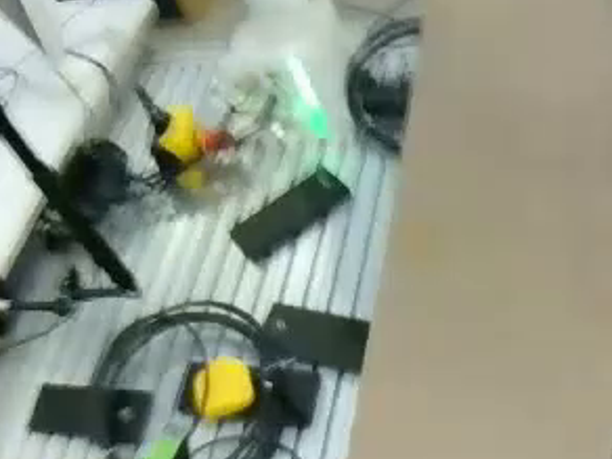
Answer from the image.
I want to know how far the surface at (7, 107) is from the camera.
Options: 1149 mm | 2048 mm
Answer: 1149 mm
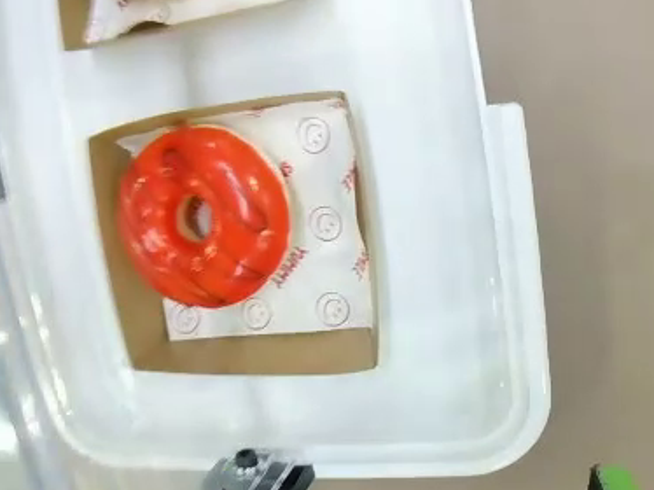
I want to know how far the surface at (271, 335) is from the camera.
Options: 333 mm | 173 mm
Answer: 333 mm
